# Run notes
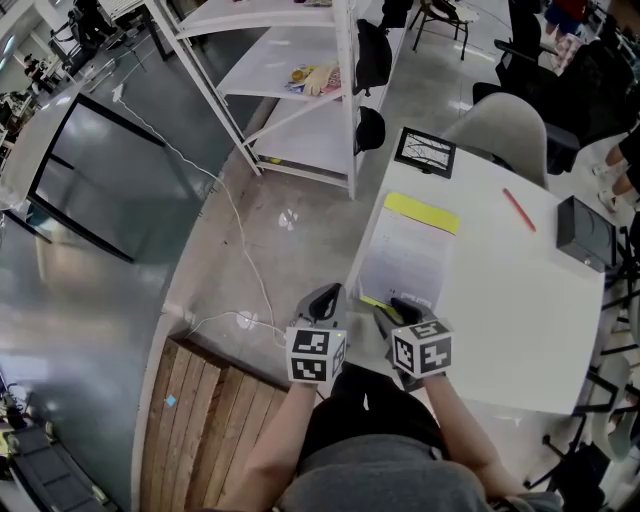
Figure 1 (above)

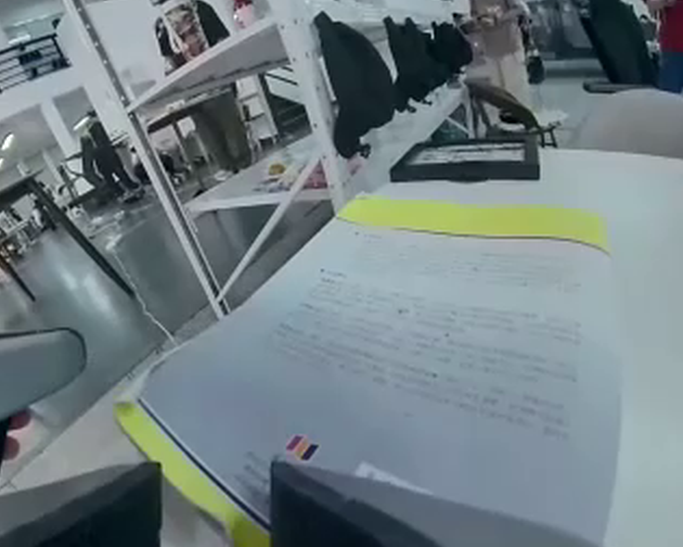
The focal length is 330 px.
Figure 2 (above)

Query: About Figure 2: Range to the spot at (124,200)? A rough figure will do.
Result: 316 cm
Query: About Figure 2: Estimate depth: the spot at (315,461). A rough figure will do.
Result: 11 cm
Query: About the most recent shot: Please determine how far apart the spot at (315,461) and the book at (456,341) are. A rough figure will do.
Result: 8 cm
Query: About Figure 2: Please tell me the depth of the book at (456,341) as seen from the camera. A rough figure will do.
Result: 15 cm
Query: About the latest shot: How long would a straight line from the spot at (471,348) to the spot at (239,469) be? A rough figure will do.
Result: 11 cm
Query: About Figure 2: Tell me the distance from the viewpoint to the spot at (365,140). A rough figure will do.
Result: 67 cm
